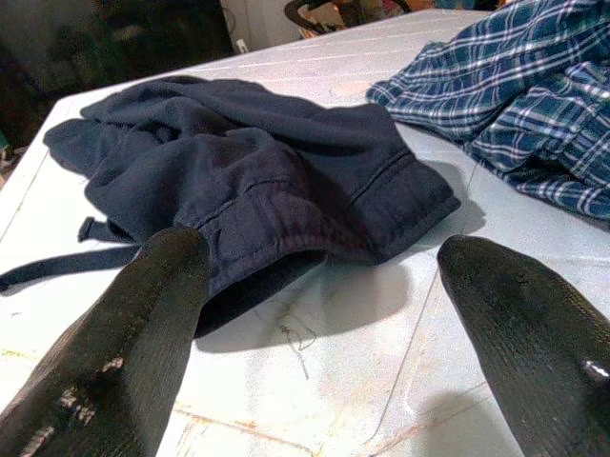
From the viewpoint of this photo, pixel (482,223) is twenty centimetres away.
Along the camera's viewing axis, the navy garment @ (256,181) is eighteen centimetres out.
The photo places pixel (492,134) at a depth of twenty-three centimetres.
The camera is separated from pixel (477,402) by thirteen centimetres.
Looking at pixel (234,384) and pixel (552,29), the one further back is pixel (552,29).
